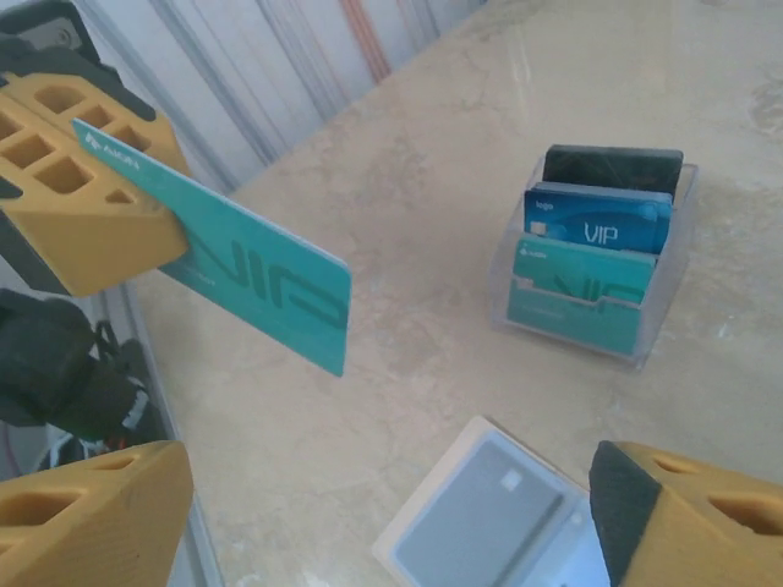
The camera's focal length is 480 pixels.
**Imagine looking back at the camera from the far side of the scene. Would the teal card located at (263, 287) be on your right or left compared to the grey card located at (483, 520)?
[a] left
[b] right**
[b] right

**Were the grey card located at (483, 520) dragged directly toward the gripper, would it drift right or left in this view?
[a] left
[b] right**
[a] left

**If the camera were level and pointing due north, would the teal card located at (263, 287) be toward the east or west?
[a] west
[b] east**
[a] west

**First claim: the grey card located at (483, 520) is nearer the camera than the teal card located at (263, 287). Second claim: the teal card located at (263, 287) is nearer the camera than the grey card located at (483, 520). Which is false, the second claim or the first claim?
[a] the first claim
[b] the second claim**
[a] the first claim

